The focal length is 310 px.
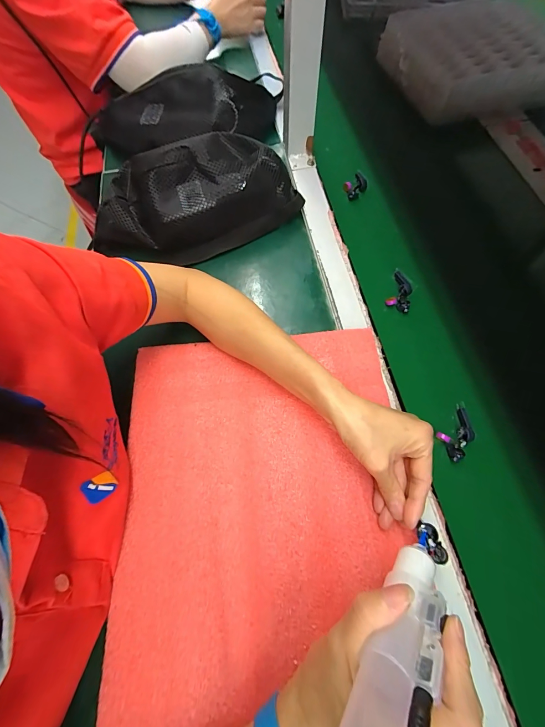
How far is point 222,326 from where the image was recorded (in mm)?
311

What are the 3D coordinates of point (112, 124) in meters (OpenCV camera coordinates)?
(-0.244, -0.363, 0.468)

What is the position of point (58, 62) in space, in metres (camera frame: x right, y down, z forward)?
(-0.389, -0.548, 0.561)

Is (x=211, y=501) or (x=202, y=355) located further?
(x=202, y=355)

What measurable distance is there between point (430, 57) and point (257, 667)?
0.893 metres

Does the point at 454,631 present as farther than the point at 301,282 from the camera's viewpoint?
No

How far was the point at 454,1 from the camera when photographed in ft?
1.973

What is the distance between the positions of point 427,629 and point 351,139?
2.166 ft

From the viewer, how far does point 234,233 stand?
1.371ft

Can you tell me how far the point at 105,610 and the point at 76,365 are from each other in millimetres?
198

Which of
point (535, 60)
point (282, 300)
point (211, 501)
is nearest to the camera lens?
point (211, 501)

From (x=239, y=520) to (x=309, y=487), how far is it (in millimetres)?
69

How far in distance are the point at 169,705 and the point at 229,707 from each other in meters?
0.044

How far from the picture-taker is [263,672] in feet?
0.767

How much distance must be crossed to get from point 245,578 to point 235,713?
0.082 meters

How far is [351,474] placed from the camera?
289 mm

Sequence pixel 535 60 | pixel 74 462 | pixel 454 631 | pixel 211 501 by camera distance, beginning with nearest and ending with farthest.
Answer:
1. pixel 454 631
2. pixel 74 462
3. pixel 211 501
4. pixel 535 60

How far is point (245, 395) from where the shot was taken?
1.067 feet

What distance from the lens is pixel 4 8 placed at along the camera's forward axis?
0.510m

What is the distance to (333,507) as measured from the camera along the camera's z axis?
0.914 feet

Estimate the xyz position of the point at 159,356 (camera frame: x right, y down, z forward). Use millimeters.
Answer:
(-128, -8, 348)

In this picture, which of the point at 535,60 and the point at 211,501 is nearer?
the point at 211,501

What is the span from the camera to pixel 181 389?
0.331m
